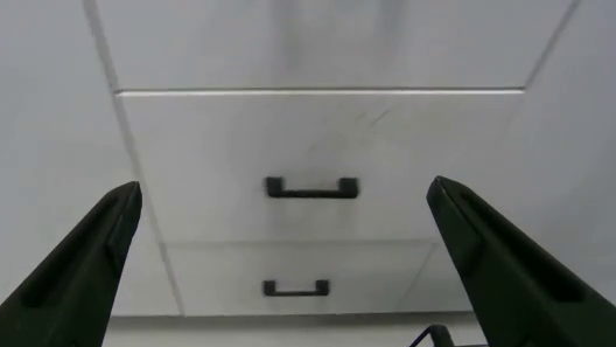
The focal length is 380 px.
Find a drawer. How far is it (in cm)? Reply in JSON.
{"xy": [197, 42], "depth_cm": 29.9}
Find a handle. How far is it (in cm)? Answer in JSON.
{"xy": [348, 191], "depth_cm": 40.0}
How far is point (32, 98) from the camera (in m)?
0.332
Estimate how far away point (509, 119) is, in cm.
35.6
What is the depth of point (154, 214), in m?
0.437
